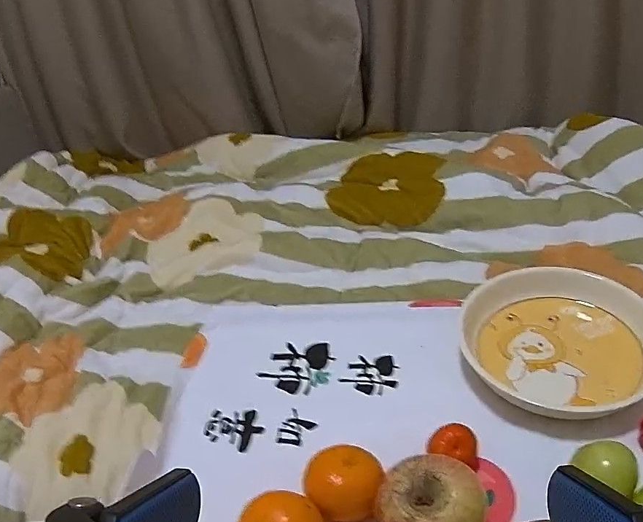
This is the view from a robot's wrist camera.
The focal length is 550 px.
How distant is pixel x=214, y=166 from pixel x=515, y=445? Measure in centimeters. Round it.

122 cm

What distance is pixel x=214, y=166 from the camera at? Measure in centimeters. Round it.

145 cm

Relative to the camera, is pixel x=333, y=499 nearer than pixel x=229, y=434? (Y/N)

Y

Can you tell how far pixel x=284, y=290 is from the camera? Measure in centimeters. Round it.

95 cm

